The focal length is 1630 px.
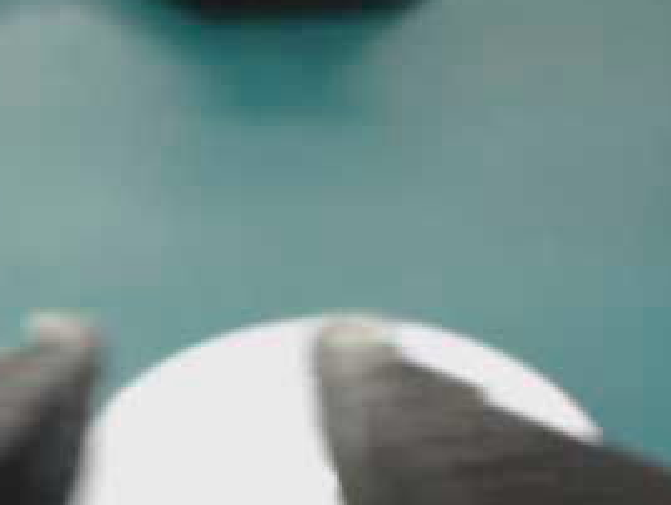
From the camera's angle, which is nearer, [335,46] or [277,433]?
[277,433]

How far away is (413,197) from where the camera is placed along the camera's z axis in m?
0.639

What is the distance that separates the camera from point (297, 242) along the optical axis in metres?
0.620

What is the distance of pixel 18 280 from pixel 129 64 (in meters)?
0.150

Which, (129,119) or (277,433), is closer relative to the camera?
(277,433)

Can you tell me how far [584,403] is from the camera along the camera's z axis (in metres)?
0.550

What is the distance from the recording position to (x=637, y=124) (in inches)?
26.46

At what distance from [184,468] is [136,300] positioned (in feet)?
0.433

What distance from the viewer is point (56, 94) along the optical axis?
0.703 m

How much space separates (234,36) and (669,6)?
195 mm

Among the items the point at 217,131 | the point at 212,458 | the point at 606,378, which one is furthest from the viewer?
the point at 217,131

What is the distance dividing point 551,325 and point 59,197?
202mm

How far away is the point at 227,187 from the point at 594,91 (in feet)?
0.533

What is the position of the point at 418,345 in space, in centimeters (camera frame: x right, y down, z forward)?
(2.5, 2.8, 48.7)

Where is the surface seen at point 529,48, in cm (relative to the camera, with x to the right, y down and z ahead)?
(8.4, -8.8, 71.9)

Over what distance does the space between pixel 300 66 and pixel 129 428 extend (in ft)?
0.945

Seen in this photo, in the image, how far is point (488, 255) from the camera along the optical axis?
61.1 centimetres

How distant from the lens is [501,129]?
0.674m

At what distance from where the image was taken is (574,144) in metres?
0.663

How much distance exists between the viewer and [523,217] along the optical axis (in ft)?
2.058

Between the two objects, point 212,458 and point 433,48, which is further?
point 433,48

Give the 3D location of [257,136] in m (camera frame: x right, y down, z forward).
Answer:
(-0.032, -0.048, 0.674)

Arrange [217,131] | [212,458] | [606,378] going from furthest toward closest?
1. [217,131]
2. [606,378]
3. [212,458]
